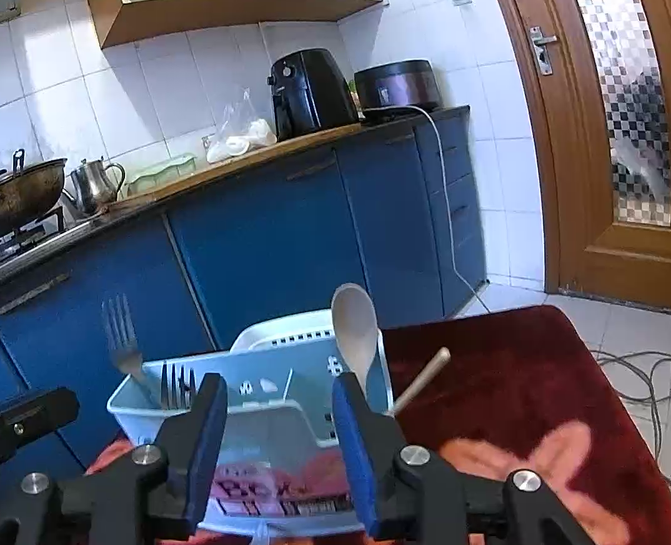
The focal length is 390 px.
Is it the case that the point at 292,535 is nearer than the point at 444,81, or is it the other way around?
the point at 292,535

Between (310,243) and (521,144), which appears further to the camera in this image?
(521,144)

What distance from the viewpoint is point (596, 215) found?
3.899 feet

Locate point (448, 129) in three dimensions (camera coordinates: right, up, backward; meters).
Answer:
(0.432, 0.527, -1.317)

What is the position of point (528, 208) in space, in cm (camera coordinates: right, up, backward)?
(78.5, 25.6, -139.0)

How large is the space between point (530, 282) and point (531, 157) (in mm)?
533

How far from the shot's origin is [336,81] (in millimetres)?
1131

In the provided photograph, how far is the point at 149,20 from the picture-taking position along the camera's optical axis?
859 millimetres

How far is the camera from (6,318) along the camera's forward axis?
45.9 cm

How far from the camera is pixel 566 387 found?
1.041 feet

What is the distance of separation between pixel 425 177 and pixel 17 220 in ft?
3.815

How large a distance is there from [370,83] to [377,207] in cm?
57.2

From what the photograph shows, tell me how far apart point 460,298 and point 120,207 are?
4.148 feet

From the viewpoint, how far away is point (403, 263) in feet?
3.894

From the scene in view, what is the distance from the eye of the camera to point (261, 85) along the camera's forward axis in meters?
1.152

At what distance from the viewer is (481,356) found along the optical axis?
401mm

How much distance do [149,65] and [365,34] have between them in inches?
38.53

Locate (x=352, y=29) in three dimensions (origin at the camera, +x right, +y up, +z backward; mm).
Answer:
(120, 1127, -1523)

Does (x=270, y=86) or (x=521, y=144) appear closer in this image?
(x=270, y=86)

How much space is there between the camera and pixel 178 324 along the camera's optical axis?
2.283 feet

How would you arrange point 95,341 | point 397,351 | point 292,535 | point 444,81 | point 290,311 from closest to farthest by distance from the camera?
point 292,535 → point 397,351 → point 95,341 → point 290,311 → point 444,81

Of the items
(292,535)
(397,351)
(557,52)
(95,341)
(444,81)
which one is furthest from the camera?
(444,81)

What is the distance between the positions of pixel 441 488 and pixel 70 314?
0.675m
